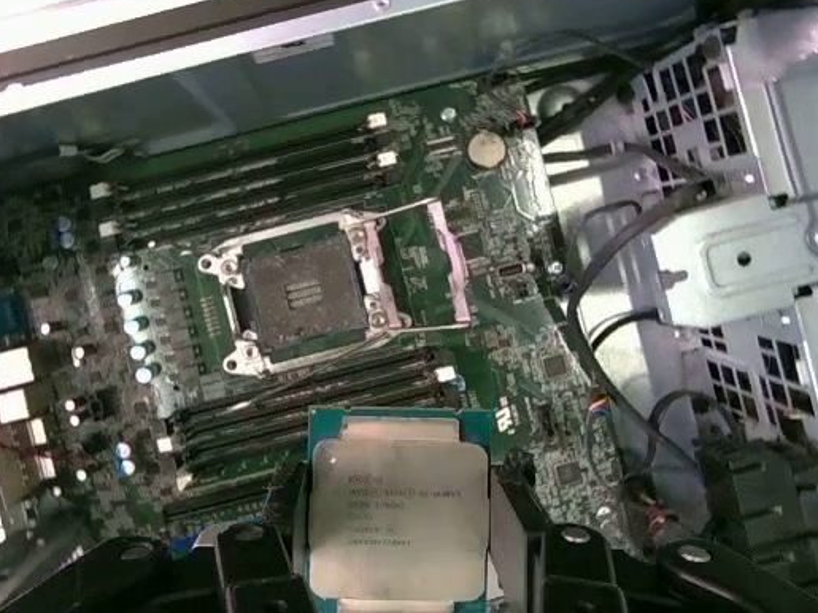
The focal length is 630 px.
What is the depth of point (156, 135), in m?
0.31
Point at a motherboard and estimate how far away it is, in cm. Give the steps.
Location: (351, 256)
Edges: (24, 412), (558, 296)
Size in pixels = sqrt((558 - 24)^2 + (412 - 296)^2) = 546 px
Physical size: about 28.3 cm
Depth = focal length * physical size / size in pixels = 630 * 28.3 / 546 = 32.7 cm
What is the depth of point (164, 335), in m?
0.34
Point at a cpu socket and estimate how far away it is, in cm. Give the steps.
Location: (308, 296)
Edges: (319, 217), (352, 349)
Size in pixels = sqrt((352 - 319)^2 + (349 - 217)^2) = 136 px
Physical size: about 7.3 cm
Depth = focal length * physical size / size in pixels = 630 * 7.3 / 136 = 33.8 cm
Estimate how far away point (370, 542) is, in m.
0.15
